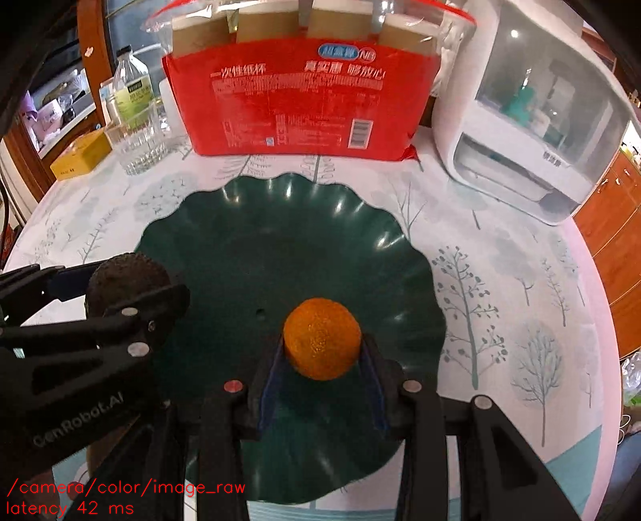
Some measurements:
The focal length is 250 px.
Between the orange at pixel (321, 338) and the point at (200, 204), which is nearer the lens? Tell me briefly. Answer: Pretty sure it's the orange at pixel (321, 338).
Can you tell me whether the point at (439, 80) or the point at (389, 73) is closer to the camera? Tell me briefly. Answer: It's the point at (389, 73).
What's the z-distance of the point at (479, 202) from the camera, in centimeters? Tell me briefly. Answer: Approximately 25.1 cm.
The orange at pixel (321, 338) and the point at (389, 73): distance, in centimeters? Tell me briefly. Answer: Around 23.0 cm, point to point.
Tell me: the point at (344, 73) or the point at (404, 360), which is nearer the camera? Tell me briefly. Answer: Should be the point at (404, 360).
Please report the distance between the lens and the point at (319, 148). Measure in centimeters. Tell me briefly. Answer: Roughly 25.6 cm.
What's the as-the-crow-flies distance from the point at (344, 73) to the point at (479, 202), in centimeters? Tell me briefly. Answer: Best guess: 21.7 cm.
